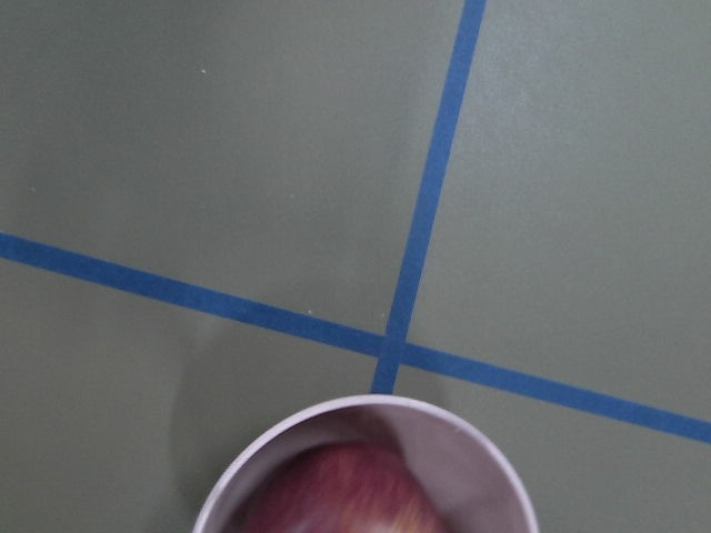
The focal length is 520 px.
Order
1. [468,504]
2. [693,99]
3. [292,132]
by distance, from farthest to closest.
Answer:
1. [693,99]
2. [292,132]
3. [468,504]

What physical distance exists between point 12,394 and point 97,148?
0.360 feet

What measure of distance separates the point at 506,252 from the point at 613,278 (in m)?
0.056

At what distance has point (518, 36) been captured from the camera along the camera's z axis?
0.815 ft

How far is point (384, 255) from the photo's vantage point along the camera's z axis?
23.7cm

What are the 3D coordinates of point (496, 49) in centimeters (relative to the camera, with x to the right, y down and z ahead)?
(6.7, -10.5, 24.7)

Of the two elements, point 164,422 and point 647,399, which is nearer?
point 164,422

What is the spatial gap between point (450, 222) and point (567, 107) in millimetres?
82

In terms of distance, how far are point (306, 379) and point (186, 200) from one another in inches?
3.75

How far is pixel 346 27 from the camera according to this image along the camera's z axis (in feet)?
0.779

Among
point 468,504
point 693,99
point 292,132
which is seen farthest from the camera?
point 693,99

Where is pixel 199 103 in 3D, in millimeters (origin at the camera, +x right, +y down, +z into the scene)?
(-69, -73, 228)

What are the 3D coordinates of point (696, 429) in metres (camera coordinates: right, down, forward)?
(0.169, 0.080, 0.255)

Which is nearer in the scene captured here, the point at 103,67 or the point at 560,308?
the point at 103,67

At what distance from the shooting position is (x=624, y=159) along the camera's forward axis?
0.254 m

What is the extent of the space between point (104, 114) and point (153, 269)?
7.0cm

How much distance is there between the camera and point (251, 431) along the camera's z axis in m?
0.226

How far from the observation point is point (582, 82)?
0.828 feet

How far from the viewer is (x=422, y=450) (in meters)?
0.209

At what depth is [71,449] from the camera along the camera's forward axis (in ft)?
0.711

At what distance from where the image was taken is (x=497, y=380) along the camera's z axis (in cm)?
24.2

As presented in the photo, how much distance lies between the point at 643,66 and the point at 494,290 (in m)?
0.137
